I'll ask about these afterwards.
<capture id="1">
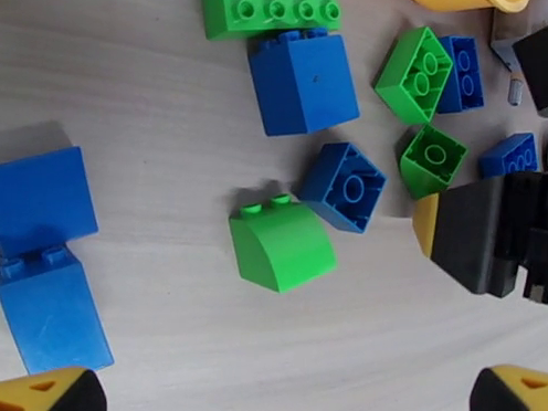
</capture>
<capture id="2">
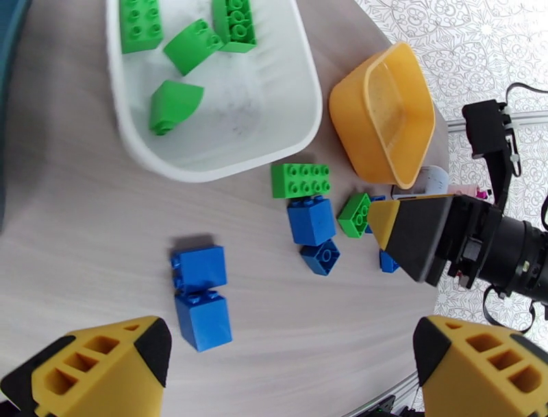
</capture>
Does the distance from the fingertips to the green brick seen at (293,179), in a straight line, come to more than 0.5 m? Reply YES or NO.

NO.

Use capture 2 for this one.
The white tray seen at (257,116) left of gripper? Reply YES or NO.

YES.

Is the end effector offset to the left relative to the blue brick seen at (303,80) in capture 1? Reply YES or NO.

YES.

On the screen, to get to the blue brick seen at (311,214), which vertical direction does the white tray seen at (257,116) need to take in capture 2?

Down.

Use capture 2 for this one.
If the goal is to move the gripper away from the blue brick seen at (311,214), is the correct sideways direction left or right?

Left.

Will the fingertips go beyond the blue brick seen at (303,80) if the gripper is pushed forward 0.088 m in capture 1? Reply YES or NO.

NO.

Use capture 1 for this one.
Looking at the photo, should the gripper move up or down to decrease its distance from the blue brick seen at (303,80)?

Up.

